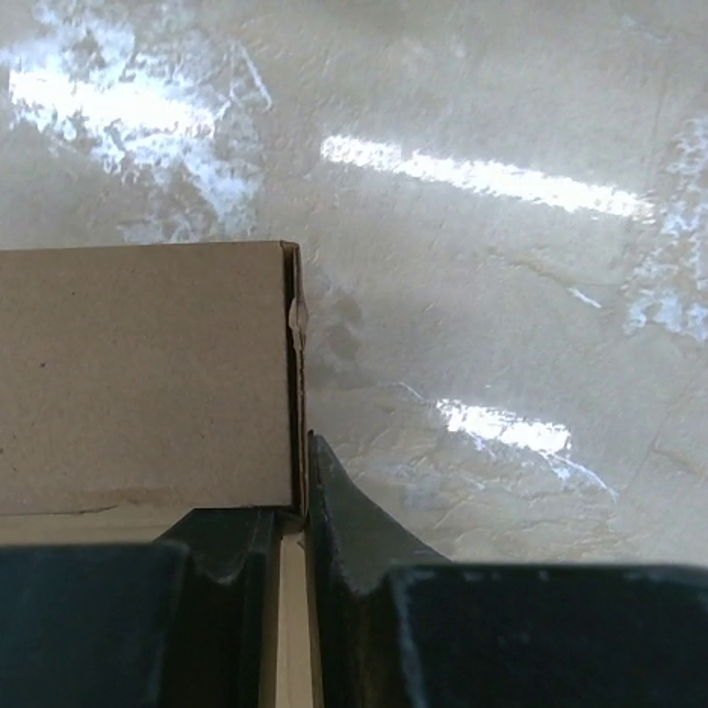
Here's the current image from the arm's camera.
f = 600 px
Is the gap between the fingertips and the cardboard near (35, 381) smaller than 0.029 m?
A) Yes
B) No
B)
